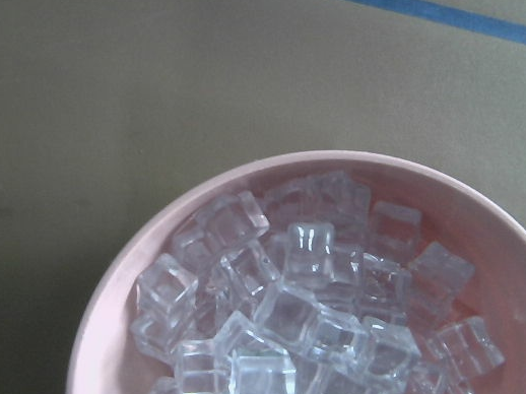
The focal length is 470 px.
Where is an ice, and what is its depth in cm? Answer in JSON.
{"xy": [395, 223], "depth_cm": 22.2}
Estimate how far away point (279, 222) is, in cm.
21.9
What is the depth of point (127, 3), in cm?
27.3
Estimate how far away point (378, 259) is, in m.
0.22
